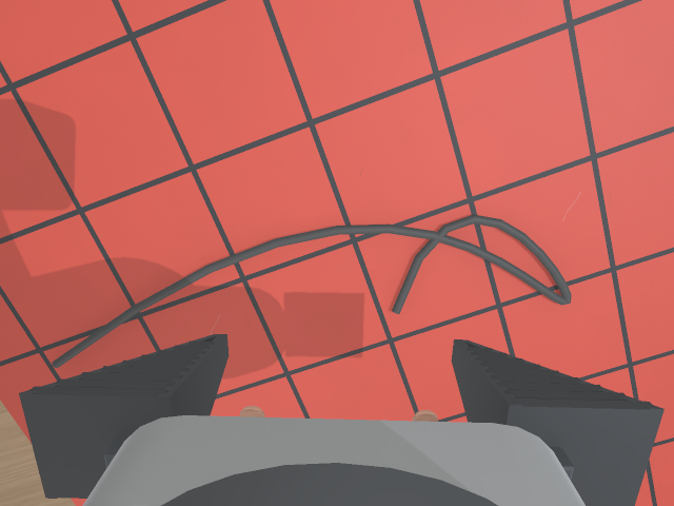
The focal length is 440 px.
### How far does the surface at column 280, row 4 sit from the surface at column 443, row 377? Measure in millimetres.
Roughly 166 mm in a straight line.

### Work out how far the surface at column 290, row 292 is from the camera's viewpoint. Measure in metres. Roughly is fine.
It's roughly 0.19 m from the lens.

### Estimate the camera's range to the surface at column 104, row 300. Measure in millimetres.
It's roughly 188 mm from the lens.

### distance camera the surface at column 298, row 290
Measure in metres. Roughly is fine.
Around 0.19 m.

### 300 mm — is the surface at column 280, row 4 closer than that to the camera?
yep

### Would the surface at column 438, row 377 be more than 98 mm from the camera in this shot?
yep

